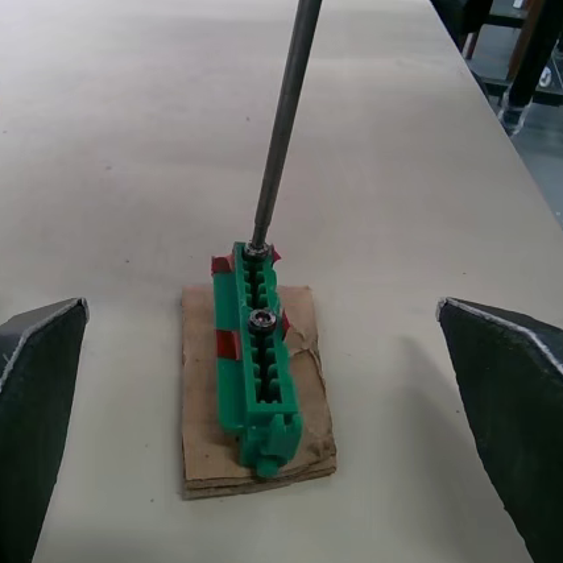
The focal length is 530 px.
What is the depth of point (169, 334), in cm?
11.7
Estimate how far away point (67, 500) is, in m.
0.089
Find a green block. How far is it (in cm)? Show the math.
Location: (257, 396)
Opposite edges: (216, 366), (287, 354)
Size in the image = √((287 − 216)² + (366 − 354)²) = 72 px
True size ≈ 1.3 cm
Depth = focal length × true size / size in the image = 530 × 1.3 / 72 = 9.6 cm
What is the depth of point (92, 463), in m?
0.094
